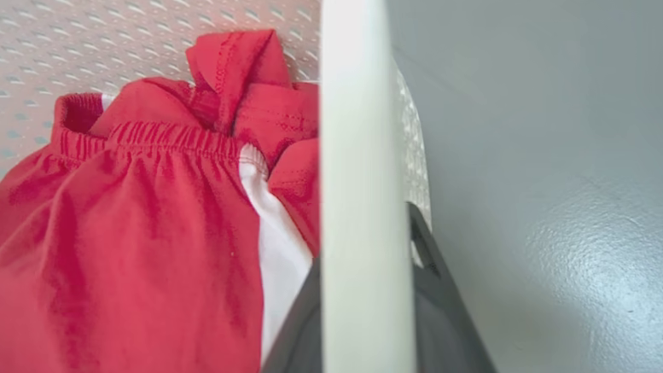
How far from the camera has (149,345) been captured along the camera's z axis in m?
0.154

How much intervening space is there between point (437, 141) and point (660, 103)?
98 mm

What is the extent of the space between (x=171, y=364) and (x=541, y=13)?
222 mm

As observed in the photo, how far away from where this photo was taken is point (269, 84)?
0.567 ft

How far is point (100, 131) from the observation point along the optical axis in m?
0.186

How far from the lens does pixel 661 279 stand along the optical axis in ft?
0.524

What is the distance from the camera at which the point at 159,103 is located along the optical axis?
177 millimetres

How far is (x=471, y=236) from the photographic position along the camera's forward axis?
19.6cm

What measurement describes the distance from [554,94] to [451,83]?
1.93 inches

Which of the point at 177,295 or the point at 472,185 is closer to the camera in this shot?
the point at 177,295

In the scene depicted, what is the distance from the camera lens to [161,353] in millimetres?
154

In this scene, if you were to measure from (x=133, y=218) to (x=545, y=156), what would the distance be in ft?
0.579

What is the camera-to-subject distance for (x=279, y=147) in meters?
0.169

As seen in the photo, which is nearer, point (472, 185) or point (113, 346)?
point (113, 346)

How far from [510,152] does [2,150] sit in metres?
0.265

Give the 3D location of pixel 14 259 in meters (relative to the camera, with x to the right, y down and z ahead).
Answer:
(-0.126, 0.029, 0.173)

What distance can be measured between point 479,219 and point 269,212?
10.1 cm

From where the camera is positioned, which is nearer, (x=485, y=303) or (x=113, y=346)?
(x=113, y=346)

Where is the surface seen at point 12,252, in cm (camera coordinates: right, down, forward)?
(-12.8, 2.6, 17.4)

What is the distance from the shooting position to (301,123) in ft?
0.556

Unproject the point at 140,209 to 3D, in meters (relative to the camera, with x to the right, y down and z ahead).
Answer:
(-0.072, 0.009, 0.162)
